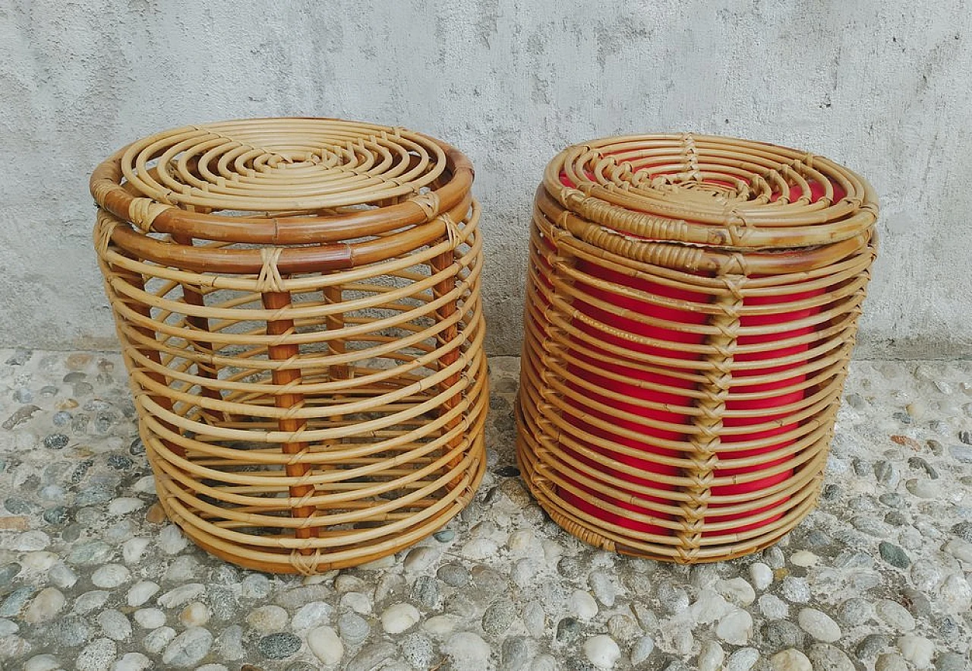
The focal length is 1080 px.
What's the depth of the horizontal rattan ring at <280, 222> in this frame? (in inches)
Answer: It's 39.6in away.
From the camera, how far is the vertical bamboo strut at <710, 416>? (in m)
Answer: 1.069m, roughly.
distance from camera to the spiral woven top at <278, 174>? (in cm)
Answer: Roughly 111.3cm from the viewpoint.
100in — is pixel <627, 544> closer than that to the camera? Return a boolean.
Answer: True
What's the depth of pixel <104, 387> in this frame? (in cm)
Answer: 150.2cm or so.
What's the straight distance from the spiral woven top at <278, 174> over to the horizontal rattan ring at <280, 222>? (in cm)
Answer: About 12.6cm.
